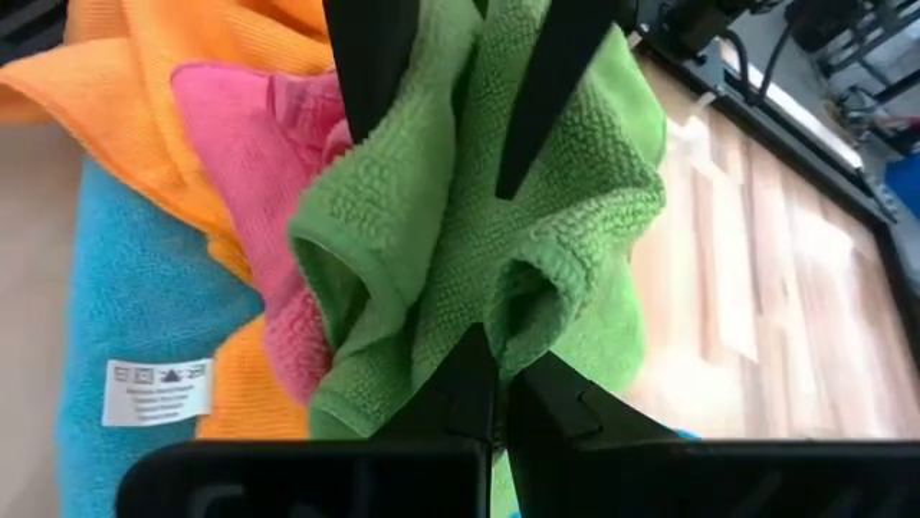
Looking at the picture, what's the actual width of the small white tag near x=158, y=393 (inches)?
around 0.8 in
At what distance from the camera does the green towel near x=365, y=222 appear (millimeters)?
around 86 mm
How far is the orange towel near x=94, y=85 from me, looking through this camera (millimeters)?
around 173 mm
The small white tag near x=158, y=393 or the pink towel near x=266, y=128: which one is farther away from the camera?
the pink towel
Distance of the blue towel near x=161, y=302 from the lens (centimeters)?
around 17.0 cm
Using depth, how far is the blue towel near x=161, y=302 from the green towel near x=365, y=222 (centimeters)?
around 12.6 cm
